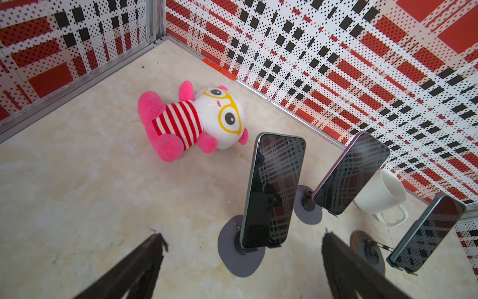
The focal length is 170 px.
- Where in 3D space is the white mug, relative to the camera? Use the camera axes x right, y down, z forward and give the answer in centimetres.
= (32.5, 10.2, 39.1)
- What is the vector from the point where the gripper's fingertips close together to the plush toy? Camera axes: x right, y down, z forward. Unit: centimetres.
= (-6.6, -9.6, 20.6)
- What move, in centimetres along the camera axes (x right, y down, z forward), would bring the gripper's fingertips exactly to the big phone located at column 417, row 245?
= (32.4, 11.8, 21.7)
